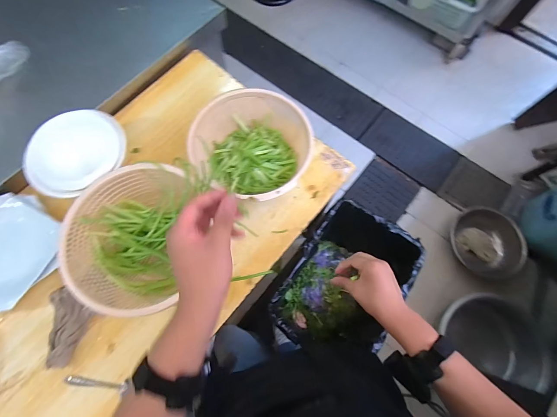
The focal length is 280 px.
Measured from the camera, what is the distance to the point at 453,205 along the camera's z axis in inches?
59.27

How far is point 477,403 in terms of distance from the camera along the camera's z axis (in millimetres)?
345

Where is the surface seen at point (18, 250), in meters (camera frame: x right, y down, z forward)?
(-0.591, 0.095, 0.645)

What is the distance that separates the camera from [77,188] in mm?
663

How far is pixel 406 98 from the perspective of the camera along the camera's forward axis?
1811 mm

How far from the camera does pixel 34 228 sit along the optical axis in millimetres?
647

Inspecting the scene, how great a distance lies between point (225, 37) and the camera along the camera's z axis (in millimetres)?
1858

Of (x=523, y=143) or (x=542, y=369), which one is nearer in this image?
(x=542, y=369)

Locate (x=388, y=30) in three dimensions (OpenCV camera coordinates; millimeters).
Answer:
(703, -1142, 1823)

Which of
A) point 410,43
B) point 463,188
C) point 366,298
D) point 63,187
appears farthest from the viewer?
point 410,43

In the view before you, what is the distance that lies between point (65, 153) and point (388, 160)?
1477 mm

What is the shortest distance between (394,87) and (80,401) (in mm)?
2075

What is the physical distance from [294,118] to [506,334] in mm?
1380

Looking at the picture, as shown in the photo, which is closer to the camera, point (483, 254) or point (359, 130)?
point (483, 254)

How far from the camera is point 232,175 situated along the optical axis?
2.284 feet

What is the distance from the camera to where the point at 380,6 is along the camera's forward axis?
1.834m

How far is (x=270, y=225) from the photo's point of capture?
2.265 ft

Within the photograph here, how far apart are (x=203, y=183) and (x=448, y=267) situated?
1.320 meters

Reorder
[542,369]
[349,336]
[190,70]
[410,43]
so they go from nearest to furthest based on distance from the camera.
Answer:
[190,70] → [349,336] → [542,369] → [410,43]

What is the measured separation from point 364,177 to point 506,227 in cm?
71.7

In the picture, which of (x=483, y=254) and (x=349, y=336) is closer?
(x=349, y=336)

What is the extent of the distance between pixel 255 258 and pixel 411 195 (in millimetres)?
1161

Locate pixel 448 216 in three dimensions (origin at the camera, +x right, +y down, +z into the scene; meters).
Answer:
(0.876, 0.039, 1.466)
